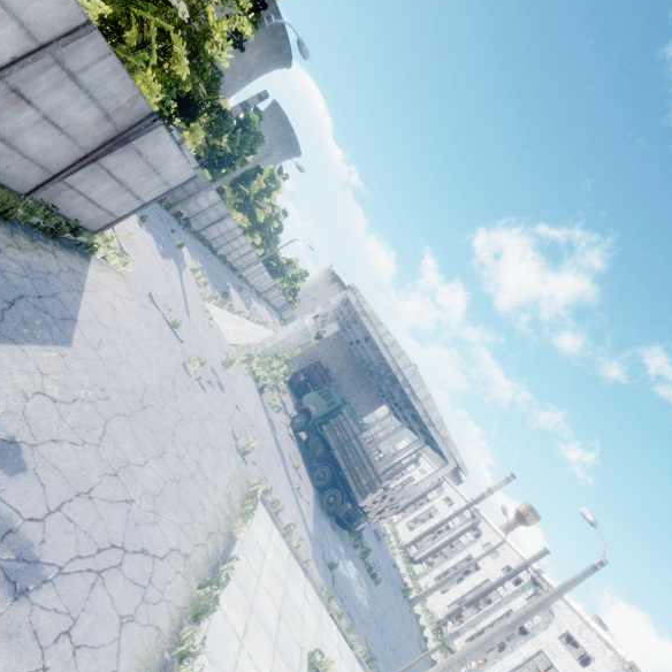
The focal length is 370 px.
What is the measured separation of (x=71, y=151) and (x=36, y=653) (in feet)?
31.2

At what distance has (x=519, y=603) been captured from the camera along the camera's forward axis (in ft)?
108

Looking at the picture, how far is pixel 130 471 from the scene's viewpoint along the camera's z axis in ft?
22.5

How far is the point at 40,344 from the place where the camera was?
258 inches

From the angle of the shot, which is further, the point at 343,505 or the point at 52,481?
the point at 343,505

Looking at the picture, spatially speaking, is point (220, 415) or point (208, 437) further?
point (220, 415)

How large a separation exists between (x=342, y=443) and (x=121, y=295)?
14.3 m

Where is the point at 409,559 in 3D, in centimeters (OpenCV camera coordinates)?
(881, 2706, 4430)

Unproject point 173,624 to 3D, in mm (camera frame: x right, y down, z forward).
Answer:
(-2543, 4500, 5724)

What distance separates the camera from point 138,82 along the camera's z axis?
34.7 ft

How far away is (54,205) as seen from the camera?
9.02 meters

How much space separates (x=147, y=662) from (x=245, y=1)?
1447cm

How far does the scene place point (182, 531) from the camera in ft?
23.8

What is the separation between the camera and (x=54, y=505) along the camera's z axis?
16.4 ft

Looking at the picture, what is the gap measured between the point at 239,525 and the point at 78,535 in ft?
15.3

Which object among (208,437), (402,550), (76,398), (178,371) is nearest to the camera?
(76,398)

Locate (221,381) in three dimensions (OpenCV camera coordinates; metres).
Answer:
(-4.81, 1.91, 15.45)

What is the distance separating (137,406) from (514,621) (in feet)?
46.7

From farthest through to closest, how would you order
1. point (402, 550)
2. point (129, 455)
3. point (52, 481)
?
point (402, 550) → point (129, 455) → point (52, 481)

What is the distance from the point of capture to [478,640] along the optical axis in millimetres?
12730

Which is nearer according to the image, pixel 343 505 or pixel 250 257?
pixel 343 505

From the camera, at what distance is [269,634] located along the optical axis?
317 inches

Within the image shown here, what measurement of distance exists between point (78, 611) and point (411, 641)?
76.3 feet
